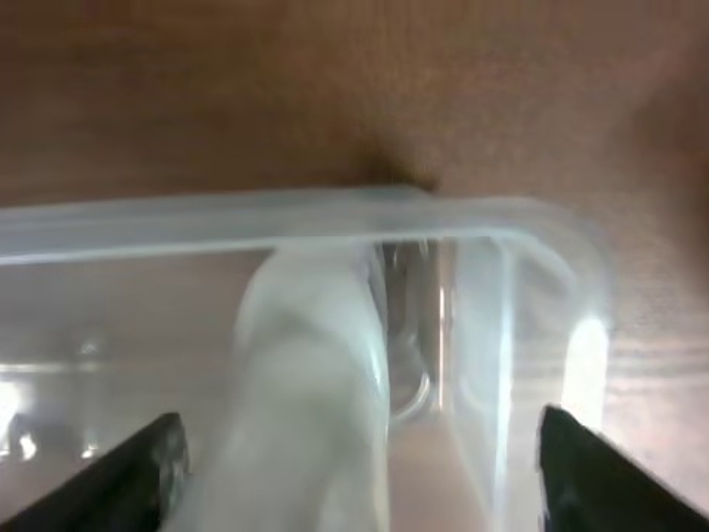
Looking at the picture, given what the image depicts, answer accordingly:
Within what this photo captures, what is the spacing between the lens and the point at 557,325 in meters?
0.207

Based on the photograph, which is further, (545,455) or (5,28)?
(5,28)

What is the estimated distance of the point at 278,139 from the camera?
178 millimetres

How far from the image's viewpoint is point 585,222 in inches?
7.62

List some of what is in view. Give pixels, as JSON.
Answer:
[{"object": "bottle", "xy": [312, 386]}]

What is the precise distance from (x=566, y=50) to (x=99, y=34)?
0.166 meters

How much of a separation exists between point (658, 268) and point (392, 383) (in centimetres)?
12.2

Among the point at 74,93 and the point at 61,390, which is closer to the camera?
the point at 74,93

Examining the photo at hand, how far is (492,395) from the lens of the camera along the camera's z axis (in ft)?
0.709

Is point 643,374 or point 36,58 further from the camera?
point 643,374

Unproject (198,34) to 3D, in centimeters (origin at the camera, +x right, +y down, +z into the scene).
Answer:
(-5.5, -8.1, 16.7)

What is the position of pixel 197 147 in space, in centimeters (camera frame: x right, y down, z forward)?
(-5.9, -4.5, 17.8)

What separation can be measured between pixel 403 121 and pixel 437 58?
25mm

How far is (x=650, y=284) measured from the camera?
203 mm

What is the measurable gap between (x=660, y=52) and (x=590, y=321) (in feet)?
0.351

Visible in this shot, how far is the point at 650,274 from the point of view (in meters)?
0.201

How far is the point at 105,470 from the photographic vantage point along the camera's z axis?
68 millimetres

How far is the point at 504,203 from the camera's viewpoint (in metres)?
0.190
